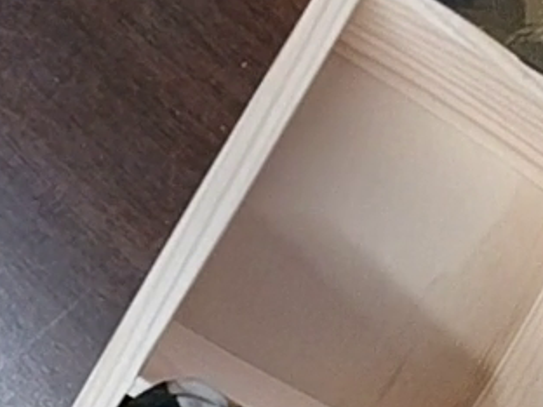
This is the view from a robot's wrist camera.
Operator: I need to know: is point [141, 322] nearer the camera than point [300, 400] is?
Robot: yes
Operator: Say the depth of point [352, 324]. No need to be exact.
Robot: It's roughly 6 in from the lens.
Operator: Compute the norm of the vector from point [141, 322] to point [486, 386]. No need to be exact.
Robot: approx 4 in
Operator: Say whether point [422, 94] is located less than 13 in from the camera that shot this.
Robot: yes
Operator: What is the depth value of point [7, 186]? No need to be exact.
Robot: 6 in or so.
